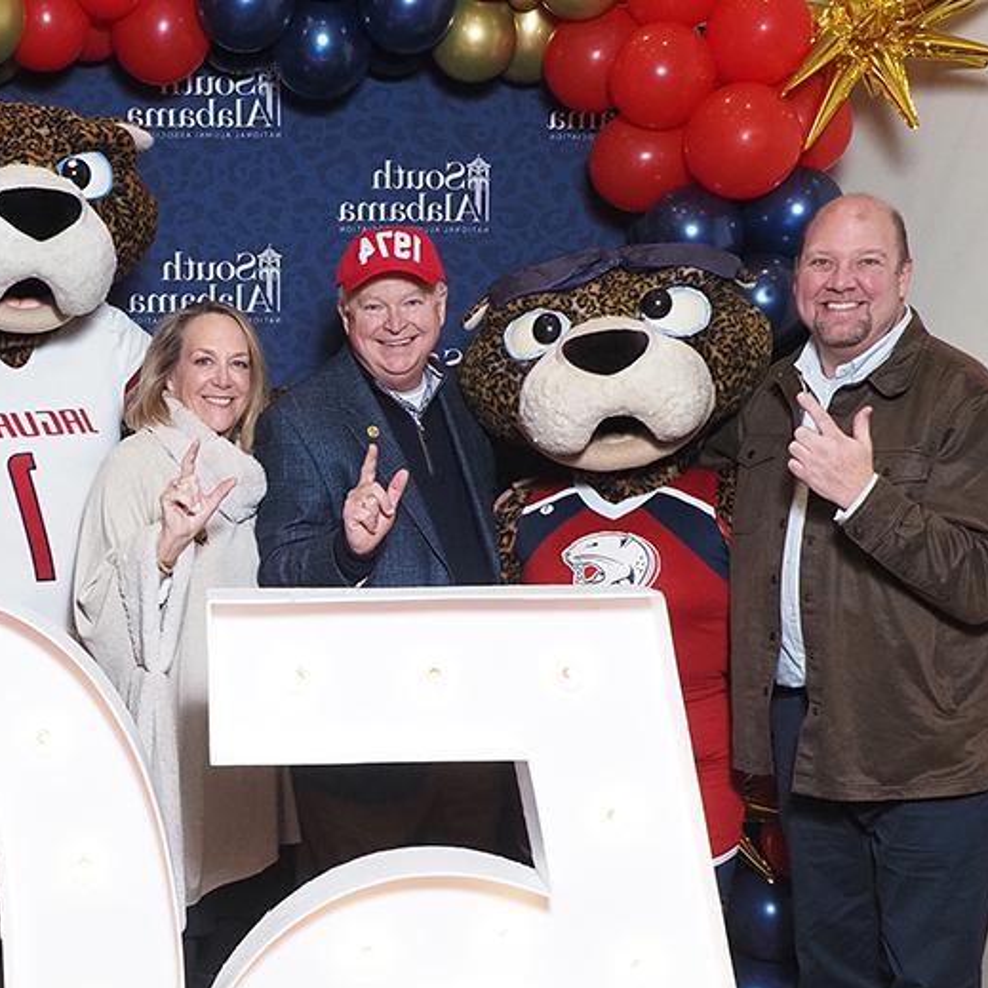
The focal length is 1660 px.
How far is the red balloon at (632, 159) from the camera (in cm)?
323.6
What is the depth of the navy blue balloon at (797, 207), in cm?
313.5
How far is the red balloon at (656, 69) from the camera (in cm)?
310.7
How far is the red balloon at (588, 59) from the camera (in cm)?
326.0
